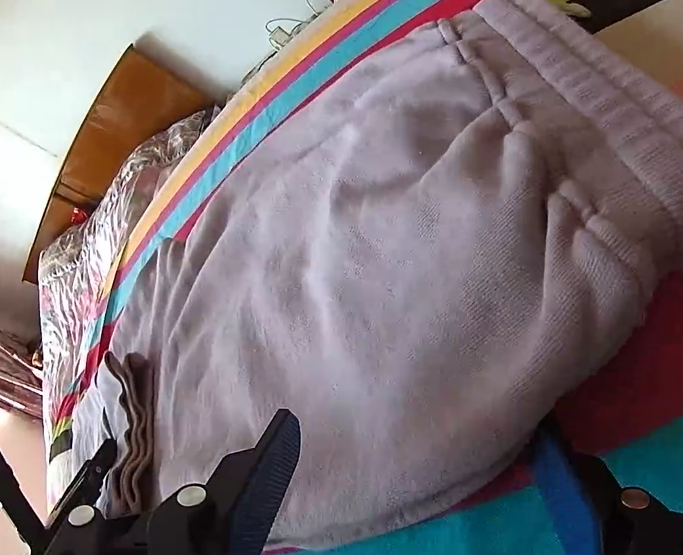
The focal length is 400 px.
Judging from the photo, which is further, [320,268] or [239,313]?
[239,313]

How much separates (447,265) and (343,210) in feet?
0.19

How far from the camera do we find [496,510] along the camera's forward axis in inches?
4.10

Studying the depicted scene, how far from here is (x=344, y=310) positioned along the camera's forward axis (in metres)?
0.15

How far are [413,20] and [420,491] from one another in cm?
32.2

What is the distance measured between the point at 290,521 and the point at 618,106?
0.19m

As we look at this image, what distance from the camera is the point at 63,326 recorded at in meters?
1.58

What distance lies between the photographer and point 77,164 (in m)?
1.52

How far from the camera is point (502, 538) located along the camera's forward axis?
0.10 m

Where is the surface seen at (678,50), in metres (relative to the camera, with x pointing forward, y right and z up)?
(0.113, 0.142, 0.110)

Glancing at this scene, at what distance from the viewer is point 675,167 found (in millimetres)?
77

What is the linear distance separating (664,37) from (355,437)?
0.22 m

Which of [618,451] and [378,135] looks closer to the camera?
[618,451]

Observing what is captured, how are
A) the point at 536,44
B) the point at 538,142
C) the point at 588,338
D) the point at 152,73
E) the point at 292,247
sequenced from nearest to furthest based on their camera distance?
the point at 588,338 → the point at 538,142 → the point at 536,44 → the point at 292,247 → the point at 152,73

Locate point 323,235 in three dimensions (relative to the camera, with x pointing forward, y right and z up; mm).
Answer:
(169, -8, 17)

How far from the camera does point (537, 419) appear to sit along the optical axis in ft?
0.29

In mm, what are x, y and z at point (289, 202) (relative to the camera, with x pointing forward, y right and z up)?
(212, -28, 40)

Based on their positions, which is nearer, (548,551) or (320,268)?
(548,551)

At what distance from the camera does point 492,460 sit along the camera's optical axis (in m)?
0.10

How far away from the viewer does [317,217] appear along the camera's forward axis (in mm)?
182

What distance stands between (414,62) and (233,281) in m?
0.16

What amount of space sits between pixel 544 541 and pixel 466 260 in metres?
0.09

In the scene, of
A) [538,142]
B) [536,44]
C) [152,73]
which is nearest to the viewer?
[538,142]
